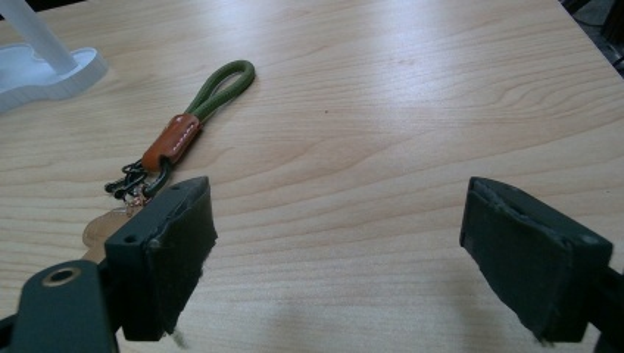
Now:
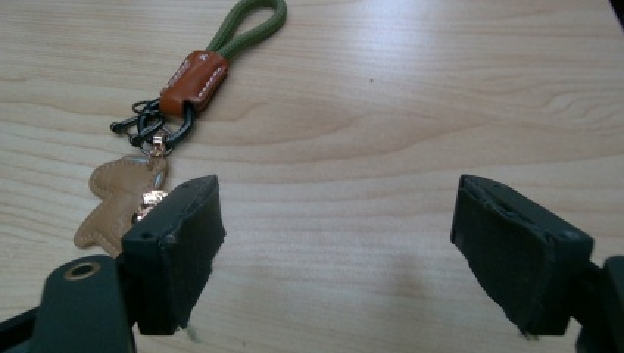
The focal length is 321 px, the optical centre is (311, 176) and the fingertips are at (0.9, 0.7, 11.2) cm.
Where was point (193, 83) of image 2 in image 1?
[169, 140]
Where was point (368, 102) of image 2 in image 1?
[322, 130]
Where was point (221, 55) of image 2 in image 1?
[195, 115]
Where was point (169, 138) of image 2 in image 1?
[148, 189]
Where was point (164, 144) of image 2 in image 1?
[143, 195]
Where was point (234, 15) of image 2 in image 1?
[209, 83]
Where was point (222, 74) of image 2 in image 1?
[195, 130]
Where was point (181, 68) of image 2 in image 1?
[163, 131]
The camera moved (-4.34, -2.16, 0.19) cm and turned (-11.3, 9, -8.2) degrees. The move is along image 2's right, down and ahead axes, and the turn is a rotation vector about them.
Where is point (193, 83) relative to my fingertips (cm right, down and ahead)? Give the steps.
In image 1: (169, 140)
Lens distortion: small
With the camera's turn undone = (169, 140) rotated by (11.3, -9, 8.2) degrees = (107, 40)
Disparity in x = 107 − 193 = -86 px
Pixels from centre = 107 − 311 = -204 px
Depth = (focal length × move right − pixels from centre × move ahead) ÷ disparity = (321 × (-4.34) − (-204) × 0.19) ÷ (-86) = (-1393.14 − (-38.76)) ÷ (-86) = -1354.38 ÷ (-86) = 15.7 cm
Right of the camera = (x − centre x) × depth ÷ focal length = (193 − 311) × 15.7 ÷ 321 = -5.8 cm
Down from the camera = (y − centre y) × depth ÷ focal length = (83 − 176) × 15.7 ÷ 321 = -4.5 cm
Offset = (right, down, depth) − fingertips = (-5.8, -4.5, 15.7) − (0.9, 0.7, 11.2) = (-6.7, -5.2, 4.5) cm
Between the fingers? no
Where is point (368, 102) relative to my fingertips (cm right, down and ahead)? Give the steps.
In image 1: (322, 130)
Lens distortion: small
With the camera's turn undone = (322, 130) rotated by (11.3, -9, 8.2) degrees = (282, 61)
Disparity in x = 282 − 368 = -86 px
Pixels from centre = 282 − 311 = -29 px
Depth = (focal length × move right − pixels from centre × move ahead) ÷ disparity = (321 × (-4.34) − (-29) × 0.19) ÷ (-86) = (-1393.14 − (-5.51)) ÷ (-86) = -1387.63 ÷ (-86) = 16.1 cm
Right of the camera = (x − centre x) × depth ÷ focal length = (368 − 311) × 16.1 ÷ 321 = 2.9 cm
Down from the camera = (y − centre y) × depth ÷ focal length = (102 − 176) × 16.1 ÷ 321 = -3.7 cm
Offset = (right, down, depth) − fingertips = (2.9, -3.7, 16.1) − (0.9, 0.7, 11.2) = (2.0, -4.4, 4.9) cm
Between the fingers? no
